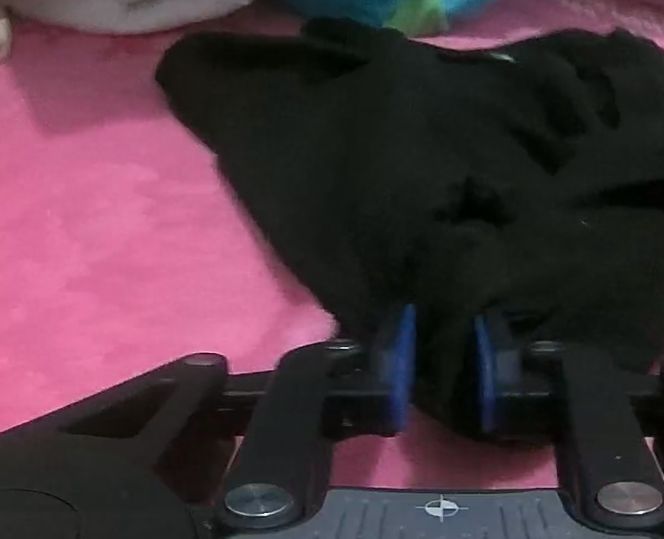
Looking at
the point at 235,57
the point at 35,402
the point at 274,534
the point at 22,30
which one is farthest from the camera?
the point at 22,30

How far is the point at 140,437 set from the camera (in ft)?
0.261

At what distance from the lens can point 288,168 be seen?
0.216m

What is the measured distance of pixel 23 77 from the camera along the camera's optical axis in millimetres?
262

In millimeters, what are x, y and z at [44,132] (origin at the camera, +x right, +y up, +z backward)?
(-117, 50, -230)

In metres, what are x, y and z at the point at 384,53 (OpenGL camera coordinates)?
(0.019, 0.086, -0.239)

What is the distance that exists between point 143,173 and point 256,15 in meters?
0.177

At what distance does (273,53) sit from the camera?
25.8cm

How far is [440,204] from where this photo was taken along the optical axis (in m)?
0.173

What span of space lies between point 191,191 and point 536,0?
1.269ft

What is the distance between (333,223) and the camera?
19.0cm

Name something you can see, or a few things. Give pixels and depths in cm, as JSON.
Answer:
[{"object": "pink bed sheet", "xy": [5, 224], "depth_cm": 18.5}]

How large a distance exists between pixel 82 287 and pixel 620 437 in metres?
0.148

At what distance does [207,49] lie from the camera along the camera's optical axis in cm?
25.7

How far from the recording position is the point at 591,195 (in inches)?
7.69

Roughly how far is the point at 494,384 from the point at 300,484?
4.3cm

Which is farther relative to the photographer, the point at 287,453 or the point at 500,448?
the point at 500,448

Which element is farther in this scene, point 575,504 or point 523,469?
point 523,469
